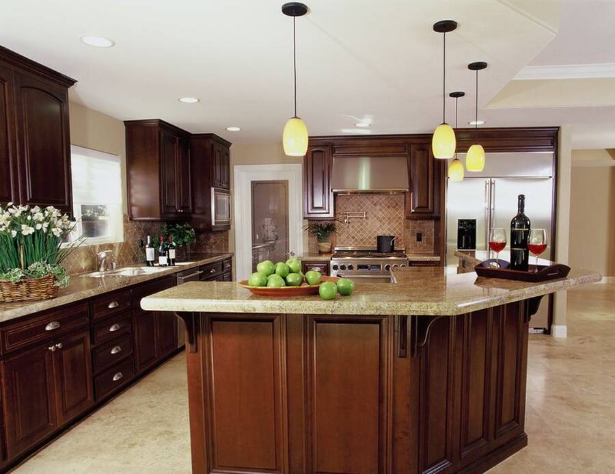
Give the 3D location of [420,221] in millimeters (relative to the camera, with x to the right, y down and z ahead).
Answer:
(1471, -204, 5594)

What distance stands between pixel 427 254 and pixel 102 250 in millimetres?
3714

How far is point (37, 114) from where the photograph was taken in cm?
289

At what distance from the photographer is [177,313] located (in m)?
1.97

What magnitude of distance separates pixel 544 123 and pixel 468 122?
2.73ft

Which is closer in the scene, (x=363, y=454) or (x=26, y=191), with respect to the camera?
(x=363, y=454)

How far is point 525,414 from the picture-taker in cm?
286

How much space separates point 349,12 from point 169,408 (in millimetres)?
2861

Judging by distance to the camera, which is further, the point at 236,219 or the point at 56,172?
the point at 236,219

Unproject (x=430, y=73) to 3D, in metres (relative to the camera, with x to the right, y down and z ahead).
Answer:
(0.86, -1.14, 3.00)

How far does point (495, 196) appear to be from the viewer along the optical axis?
4.84 metres

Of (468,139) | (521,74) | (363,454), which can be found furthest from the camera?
(468,139)

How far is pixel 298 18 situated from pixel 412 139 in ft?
10.9

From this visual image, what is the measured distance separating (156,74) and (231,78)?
51 cm

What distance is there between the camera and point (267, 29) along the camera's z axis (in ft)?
7.52

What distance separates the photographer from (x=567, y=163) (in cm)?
478

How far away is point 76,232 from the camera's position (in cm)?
381

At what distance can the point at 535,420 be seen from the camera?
2975 millimetres

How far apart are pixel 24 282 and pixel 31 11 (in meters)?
1.44

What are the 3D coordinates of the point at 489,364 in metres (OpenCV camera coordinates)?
(0.99, 0.69, 2.34)

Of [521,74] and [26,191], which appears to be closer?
[26,191]

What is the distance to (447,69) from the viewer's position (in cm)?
292

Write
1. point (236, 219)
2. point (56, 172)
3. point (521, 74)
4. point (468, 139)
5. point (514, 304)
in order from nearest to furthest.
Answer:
point (514, 304) < point (56, 172) < point (521, 74) < point (468, 139) < point (236, 219)
